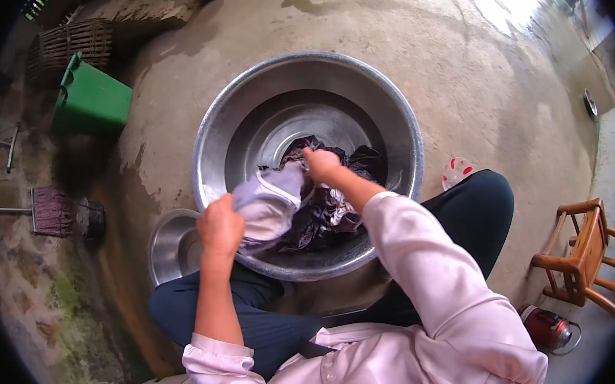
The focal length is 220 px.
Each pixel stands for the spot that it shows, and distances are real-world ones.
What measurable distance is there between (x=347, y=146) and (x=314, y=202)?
0.237 metres

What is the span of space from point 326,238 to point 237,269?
264 millimetres

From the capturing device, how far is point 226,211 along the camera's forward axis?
0.333 meters

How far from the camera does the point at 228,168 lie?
2.374 ft

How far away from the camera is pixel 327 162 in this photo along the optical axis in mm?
524

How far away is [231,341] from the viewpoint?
0.907ft

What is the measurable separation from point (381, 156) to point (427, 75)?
439 mm

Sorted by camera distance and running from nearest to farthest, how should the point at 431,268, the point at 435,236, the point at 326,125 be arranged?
the point at 431,268, the point at 435,236, the point at 326,125

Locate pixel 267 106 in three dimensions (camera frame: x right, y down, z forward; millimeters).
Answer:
(-140, -297, 729)

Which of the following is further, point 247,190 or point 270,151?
point 270,151

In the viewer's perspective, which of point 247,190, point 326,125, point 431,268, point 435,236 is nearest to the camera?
point 431,268

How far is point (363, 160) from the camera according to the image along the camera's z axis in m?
0.674

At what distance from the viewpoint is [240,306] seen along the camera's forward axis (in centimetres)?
44.5

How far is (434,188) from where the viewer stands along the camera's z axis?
0.680 m

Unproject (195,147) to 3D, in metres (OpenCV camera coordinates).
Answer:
(-0.348, -0.135, 0.617)

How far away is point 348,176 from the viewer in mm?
455

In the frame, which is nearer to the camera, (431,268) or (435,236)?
(431,268)

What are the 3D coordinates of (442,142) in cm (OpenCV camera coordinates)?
(49.2, -17.5, 68.7)

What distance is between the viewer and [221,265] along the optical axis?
0.283 meters

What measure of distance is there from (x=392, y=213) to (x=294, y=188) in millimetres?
258

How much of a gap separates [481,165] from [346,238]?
0.601 metres

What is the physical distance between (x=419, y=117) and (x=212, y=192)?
75.4 cm
